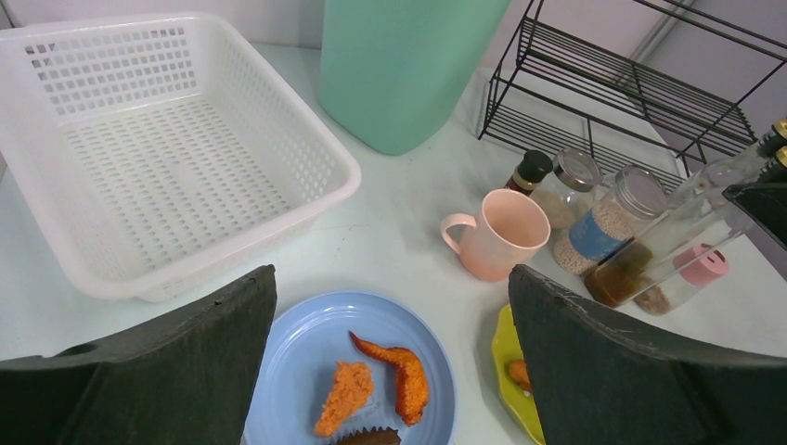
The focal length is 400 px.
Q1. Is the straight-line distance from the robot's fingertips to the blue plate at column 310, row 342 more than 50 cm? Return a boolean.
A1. false

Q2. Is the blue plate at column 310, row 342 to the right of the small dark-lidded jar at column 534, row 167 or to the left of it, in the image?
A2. left

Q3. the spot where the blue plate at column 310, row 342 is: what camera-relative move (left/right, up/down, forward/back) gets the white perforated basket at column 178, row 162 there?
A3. right by 18.2 cm, down by 19.4 cm and back by 8.9 cm

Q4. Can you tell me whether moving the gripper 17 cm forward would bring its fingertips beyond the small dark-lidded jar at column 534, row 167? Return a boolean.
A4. false

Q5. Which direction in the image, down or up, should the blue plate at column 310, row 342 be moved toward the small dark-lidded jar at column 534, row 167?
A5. up

